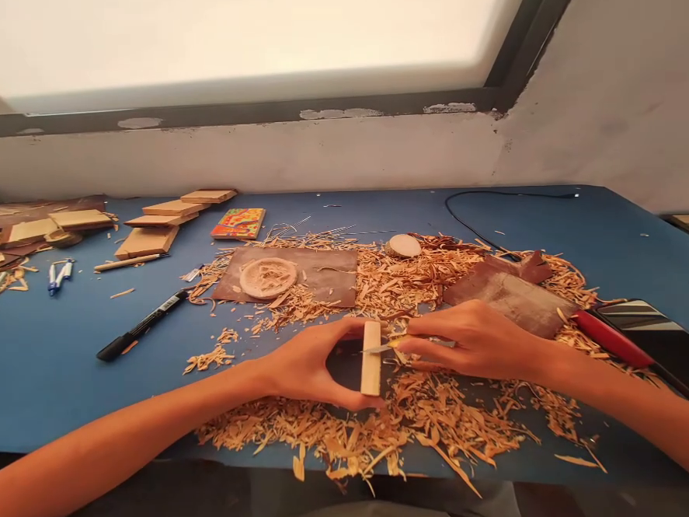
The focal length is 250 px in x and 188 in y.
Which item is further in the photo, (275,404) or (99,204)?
(99,204)

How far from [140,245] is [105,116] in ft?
1.119

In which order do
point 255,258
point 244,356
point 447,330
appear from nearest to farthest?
point 447,330 < point 244,356 < point 255,258

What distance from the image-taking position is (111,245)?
0.474 m

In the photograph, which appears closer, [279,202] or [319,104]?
[319,104]

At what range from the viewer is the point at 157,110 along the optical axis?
16.67 inches

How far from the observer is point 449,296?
37.9cm

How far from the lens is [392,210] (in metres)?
0.539

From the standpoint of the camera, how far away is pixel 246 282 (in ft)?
1.265

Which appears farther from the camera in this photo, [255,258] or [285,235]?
[285,235]

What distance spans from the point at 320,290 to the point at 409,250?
178mm

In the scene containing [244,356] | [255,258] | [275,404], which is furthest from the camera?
[255,258]

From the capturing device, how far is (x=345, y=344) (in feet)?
1.096

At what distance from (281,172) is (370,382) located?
23.24 inches

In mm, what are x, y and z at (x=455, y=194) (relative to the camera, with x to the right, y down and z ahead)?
(261, -204, 592)

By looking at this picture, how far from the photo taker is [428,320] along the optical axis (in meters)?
0.255

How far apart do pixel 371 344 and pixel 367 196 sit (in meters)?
0.461

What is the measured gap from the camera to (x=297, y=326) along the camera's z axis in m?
0.348

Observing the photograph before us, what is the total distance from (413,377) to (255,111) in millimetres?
622

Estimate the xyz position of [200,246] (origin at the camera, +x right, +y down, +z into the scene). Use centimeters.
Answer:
(-29.2, -3.4, 47.3)

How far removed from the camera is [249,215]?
50.5 cm

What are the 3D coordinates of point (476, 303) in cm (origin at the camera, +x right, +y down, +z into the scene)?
(13.8, 6.2, 27.5)

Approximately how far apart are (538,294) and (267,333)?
38.1 cm
